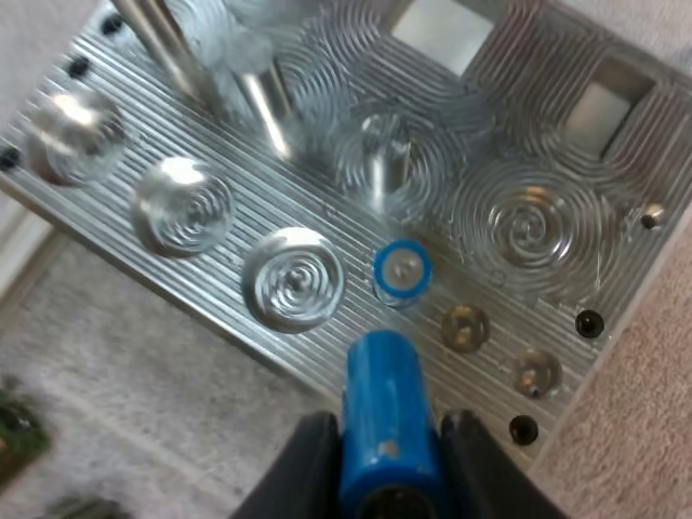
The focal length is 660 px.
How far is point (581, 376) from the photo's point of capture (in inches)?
9.60

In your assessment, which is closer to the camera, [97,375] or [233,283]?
[233,283]

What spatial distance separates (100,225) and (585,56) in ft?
0.660

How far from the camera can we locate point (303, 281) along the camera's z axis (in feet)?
0.825

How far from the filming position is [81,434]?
293 millimetres

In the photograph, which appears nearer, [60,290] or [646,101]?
[646,101]

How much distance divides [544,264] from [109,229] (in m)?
0.167

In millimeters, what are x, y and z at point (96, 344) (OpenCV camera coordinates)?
(-116, 33, 299)

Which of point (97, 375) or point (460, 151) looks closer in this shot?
point (460, 151)

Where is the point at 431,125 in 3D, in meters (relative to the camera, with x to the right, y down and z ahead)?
(0.031, -0.057, 0.259)

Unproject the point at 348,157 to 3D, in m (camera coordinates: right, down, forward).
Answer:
(-0.002, -0.044, 0.257)

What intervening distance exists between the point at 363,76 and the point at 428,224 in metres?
0.065

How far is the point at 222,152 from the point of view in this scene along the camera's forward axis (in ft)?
0.846

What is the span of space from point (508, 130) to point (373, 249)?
71mm

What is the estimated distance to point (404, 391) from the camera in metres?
0.114

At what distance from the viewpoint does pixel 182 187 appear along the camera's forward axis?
0.842 feet

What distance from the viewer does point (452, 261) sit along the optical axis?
25.1cm

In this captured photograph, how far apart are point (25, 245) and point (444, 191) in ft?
0.597

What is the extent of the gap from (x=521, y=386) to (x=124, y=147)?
0.177m

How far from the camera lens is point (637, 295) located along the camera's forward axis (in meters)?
0.250

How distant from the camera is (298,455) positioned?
0.299 feet
